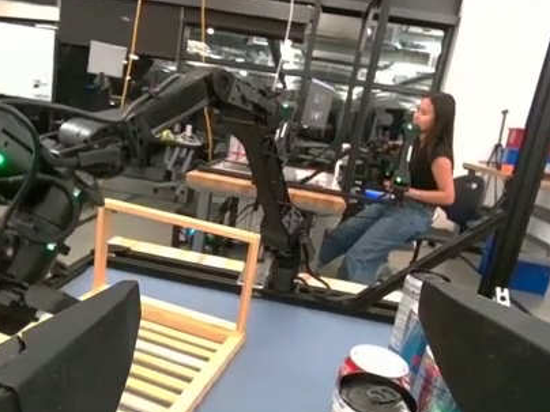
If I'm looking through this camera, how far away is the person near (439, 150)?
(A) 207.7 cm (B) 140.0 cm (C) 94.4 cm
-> A
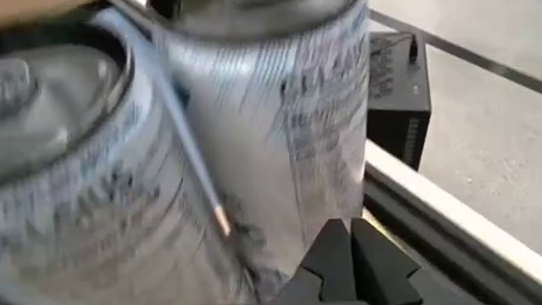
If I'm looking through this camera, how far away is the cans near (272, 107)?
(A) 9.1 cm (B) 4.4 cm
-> A
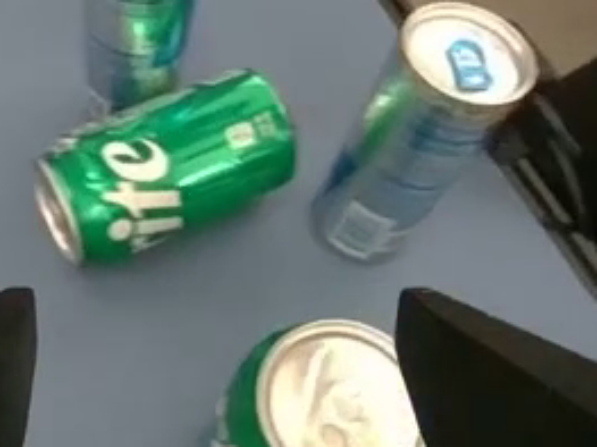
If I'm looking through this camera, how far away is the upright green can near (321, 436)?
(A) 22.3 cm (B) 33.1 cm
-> A
